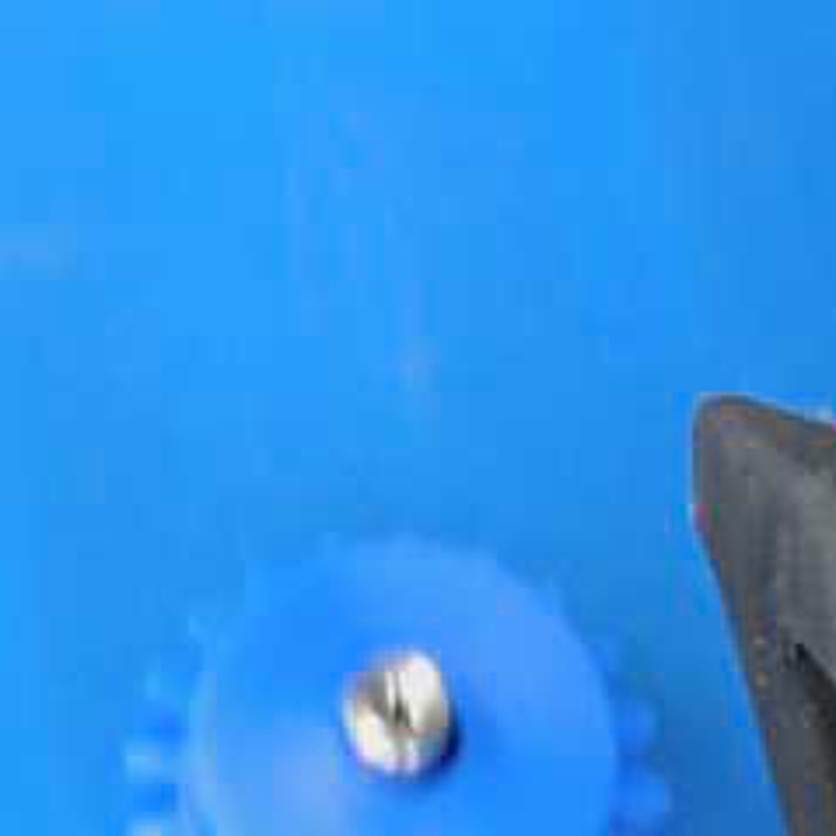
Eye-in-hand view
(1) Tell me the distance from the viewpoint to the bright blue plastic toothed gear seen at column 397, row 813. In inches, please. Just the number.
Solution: 9.8
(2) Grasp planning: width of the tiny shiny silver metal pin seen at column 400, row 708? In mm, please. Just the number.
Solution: 12
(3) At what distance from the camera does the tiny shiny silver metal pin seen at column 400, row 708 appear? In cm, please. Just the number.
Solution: 24.9
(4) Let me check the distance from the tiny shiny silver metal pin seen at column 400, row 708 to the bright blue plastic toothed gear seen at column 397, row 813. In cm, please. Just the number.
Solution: 1.1
